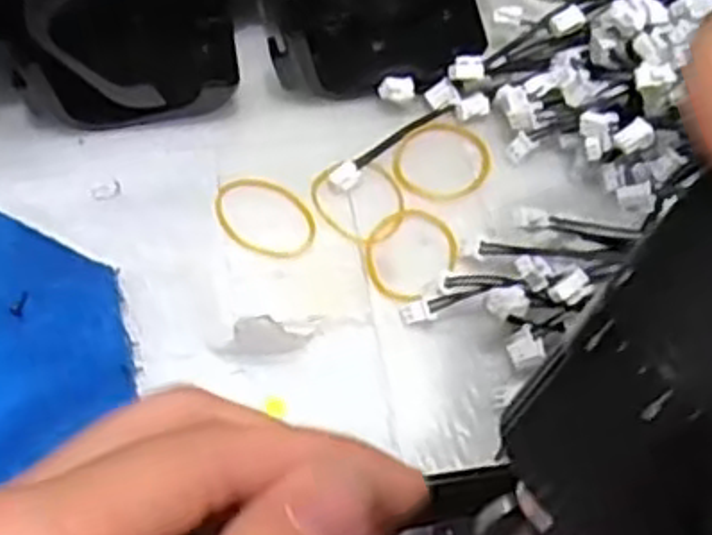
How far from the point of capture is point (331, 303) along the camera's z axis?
1.021 feet

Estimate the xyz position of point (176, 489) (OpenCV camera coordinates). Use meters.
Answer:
(-0.031, 0.038, 0.173)

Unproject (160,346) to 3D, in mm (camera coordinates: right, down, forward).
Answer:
(-58, 23, 296)

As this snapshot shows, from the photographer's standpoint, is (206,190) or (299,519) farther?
(206,190)

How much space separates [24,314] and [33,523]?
0.137 m

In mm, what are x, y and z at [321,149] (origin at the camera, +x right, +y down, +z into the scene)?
(-12, -38, 332)

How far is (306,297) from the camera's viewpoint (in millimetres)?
311

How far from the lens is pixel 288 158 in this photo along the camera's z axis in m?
0.330

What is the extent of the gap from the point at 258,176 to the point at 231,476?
163 mm

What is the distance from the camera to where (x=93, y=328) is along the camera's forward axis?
288 mm

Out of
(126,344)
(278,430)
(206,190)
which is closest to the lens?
(278,430)

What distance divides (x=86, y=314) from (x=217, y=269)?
0.141ft

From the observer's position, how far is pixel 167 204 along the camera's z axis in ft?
1.048

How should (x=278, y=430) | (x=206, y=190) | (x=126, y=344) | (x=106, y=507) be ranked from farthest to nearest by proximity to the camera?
(x=206, y=190) > (x=126, y=344) > (x=278, y=430) > (x=106, y=507)

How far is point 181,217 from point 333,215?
4.8 cm

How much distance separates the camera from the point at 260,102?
1.129ft

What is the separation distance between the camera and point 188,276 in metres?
0.307

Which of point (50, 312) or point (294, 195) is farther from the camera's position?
point (294, 195)

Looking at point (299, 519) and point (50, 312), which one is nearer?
point (299, 519)

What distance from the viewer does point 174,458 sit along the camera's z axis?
0.577 feet

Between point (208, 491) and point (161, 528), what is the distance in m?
0.011

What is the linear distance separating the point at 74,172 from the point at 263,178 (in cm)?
6.2

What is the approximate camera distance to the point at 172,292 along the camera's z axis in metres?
0.303
